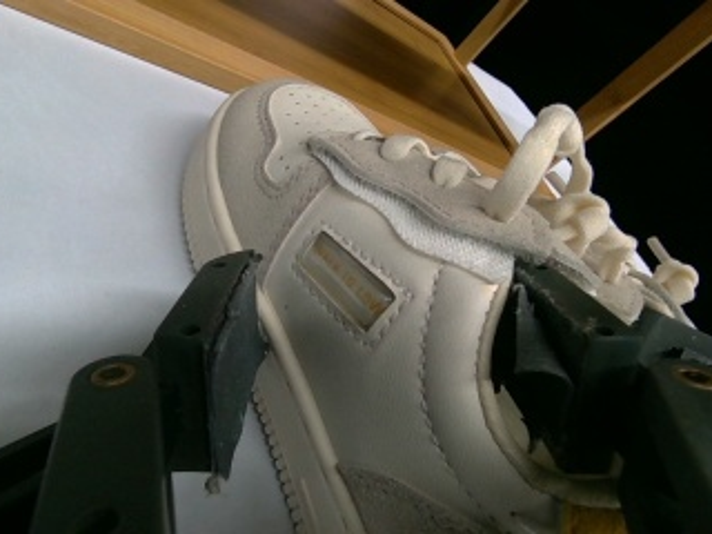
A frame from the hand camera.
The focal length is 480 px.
Comparing pixel 483,248 with pixel 653,470, the nearer to the camera is pixel 653,470.
Pixel 579,394 is at a depth of 75 mm.
Pixel 45,270 is at a depth of 104 mm.
The camera is separated from pixel 161,112 by 159 mm.
Measured from the camera, pixel 503,414 is 85 mm away.
